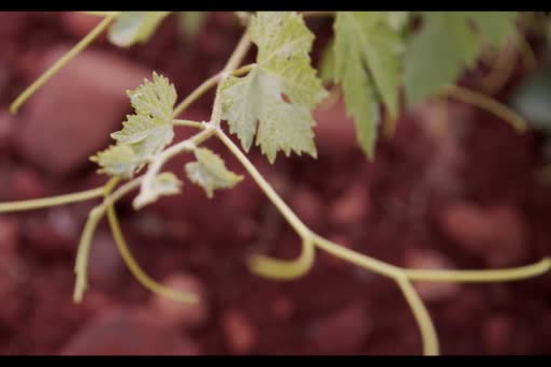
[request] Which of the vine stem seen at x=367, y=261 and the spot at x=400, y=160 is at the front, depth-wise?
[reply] vine stem seen at x=367, y=261
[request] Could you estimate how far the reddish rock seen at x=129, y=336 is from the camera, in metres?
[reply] 0.559
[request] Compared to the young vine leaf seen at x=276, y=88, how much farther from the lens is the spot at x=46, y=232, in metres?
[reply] 0.308
